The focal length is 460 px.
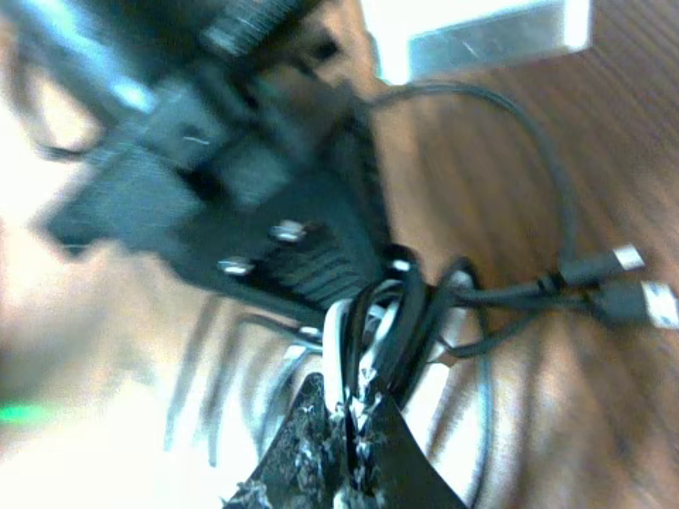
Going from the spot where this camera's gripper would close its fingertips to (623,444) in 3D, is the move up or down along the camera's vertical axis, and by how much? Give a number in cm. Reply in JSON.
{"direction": "down", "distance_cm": 3.3}

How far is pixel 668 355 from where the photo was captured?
16.7cm

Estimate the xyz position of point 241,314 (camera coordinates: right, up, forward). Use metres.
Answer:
(-0.057, -0.035, 0.265)

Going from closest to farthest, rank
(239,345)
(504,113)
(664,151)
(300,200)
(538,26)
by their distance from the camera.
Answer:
(538,26), (300,200), (664,151), (504,113), (239,345)

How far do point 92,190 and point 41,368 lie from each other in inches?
12.16

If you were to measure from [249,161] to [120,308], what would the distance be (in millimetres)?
265

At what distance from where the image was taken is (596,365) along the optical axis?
176mm

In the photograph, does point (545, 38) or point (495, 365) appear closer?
point (545, 38)

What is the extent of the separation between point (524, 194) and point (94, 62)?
180 mm

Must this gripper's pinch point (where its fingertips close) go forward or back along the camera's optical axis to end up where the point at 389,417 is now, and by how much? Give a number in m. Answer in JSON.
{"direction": "back", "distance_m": 0.020}

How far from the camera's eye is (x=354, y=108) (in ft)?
0.459

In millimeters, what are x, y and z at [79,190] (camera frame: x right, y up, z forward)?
(-55, 14, 96)

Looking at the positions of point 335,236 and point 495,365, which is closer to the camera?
point 335,236

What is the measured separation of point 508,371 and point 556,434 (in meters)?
0.028

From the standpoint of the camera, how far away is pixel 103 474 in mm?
271

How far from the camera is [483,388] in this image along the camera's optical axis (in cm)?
19.2

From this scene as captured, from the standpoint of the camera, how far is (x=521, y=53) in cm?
9.1

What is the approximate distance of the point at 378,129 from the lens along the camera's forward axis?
0.267 metres

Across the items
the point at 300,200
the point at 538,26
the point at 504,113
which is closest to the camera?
the point at 538,26

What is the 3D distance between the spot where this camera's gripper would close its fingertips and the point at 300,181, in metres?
0.053

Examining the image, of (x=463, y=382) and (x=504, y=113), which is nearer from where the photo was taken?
(x=463, y=382)

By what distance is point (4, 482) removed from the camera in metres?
0.309

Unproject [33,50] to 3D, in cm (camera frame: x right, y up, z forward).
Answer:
(-7.7, 5.1, 11.2)

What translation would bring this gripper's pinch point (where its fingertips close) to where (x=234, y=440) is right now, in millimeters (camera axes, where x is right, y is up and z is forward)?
(-53, -63, 143)

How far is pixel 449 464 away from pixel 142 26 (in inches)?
7.30

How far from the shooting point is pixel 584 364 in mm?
178

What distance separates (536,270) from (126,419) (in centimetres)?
24.8
